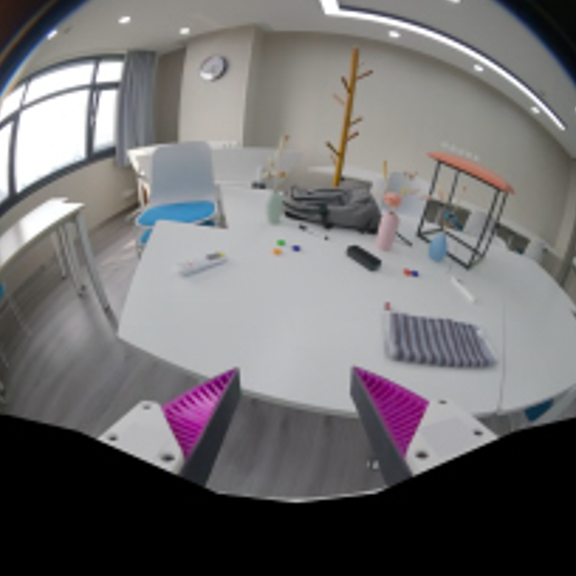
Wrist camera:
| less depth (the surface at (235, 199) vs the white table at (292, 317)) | the white table at (292, 317) |
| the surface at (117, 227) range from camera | 2.61 meters |
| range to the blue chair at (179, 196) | 1.35 meters |
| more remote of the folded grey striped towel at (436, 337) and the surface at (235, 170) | the surface at (235, 170) |
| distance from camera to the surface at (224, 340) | 0.51 meters |
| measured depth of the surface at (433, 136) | 2.18 meters |
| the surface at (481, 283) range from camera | 0.83 meters |
